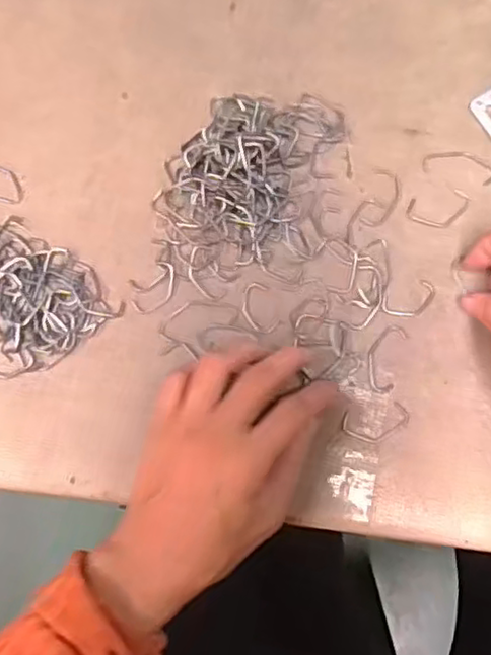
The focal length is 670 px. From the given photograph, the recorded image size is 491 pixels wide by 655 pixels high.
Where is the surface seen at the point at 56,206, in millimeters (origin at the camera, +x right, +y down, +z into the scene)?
(-112, -73, 408)

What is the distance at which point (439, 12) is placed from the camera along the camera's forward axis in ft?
1.339

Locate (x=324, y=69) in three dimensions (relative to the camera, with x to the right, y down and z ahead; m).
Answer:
(0.050, -0.165, 0.415)

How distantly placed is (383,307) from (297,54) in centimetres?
17.5

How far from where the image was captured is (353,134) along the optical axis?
0.400 metres

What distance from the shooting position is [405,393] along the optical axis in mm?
374

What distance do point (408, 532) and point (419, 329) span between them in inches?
4.43

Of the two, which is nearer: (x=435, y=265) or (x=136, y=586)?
(x=136, y=586)

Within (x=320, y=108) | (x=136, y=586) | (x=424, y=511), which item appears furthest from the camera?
(x=320, y=108)

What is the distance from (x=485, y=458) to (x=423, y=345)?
0.235ft

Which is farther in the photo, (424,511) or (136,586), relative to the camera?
(424,511)

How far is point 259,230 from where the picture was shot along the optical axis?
388mm

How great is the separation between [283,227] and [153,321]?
3.66 inches

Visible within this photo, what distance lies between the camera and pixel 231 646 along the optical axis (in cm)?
50.9

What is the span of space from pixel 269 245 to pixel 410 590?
0.923 m

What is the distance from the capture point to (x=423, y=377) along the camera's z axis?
374 millimetres

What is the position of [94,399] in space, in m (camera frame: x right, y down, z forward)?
(-0.083, 0.040, 0.387)

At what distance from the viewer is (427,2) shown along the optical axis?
41.1 cm

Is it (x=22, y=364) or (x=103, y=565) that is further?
(x=22, y=364)

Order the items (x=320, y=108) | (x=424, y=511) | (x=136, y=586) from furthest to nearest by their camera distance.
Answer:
(x=320, y=108), (x=424, y=511), (x=136, y=586)

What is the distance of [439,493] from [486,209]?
16.8cm

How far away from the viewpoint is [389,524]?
366 mm

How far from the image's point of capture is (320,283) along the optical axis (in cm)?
38.5
